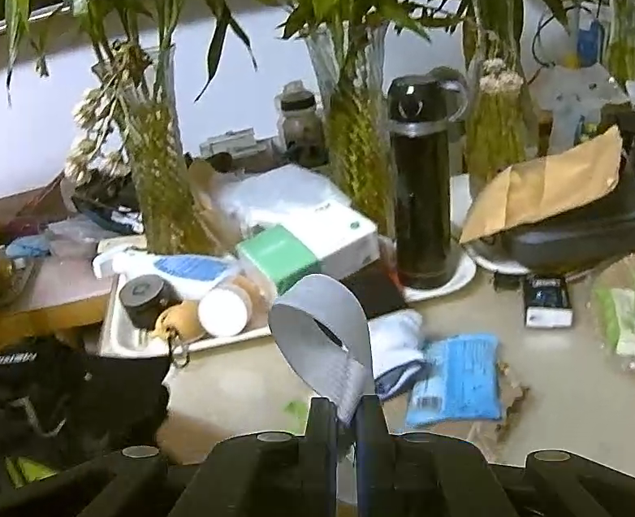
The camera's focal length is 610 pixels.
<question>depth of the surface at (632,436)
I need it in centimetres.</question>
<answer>43.5</answer>
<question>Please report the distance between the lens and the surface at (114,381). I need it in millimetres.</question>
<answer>314</answer>
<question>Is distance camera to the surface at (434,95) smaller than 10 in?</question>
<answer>no</answer>
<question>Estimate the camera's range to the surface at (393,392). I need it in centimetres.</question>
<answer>50.8</answer>
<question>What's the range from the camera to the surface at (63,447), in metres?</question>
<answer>0.288</answer>
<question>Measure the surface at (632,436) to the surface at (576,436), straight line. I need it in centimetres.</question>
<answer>4.8</answer>
